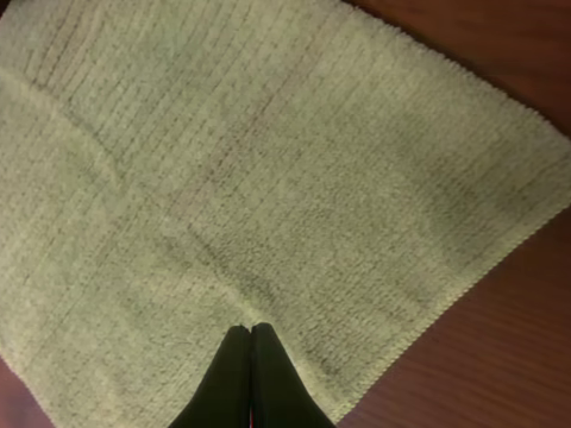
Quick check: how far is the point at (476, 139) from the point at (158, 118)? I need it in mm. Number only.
160
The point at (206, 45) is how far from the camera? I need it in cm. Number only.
20.5
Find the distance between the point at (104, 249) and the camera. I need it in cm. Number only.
21.7
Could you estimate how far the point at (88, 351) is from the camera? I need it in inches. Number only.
8.7
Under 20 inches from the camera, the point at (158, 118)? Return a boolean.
true
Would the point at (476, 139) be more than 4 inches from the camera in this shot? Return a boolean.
true
